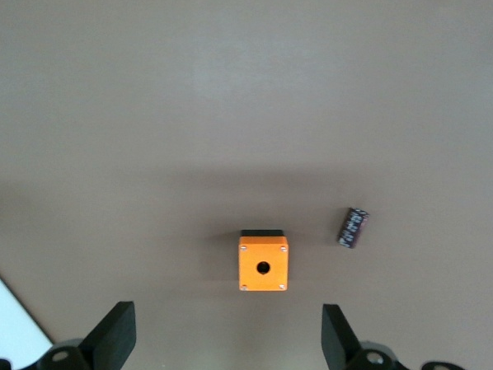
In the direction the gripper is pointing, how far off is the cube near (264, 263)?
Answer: roughly 332 millimetres
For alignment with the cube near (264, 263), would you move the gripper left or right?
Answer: right
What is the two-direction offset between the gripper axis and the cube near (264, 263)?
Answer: 32 millimetres right, 86 millimetres down
